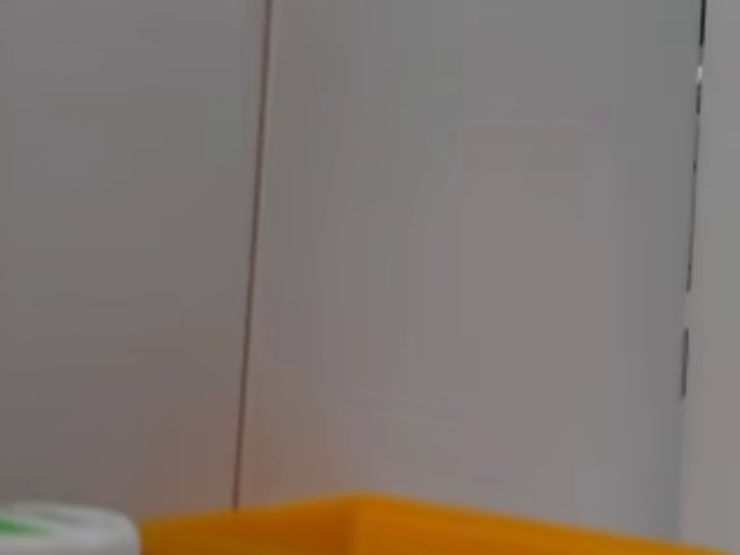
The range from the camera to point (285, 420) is 60.6 cm.
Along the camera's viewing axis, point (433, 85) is 67.8 cm out.
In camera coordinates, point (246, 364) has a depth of 58.6 cm.
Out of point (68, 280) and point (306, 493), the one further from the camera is point (306, 493).
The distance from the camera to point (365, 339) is 64.5 cm.
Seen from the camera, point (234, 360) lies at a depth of 57.9 cm.
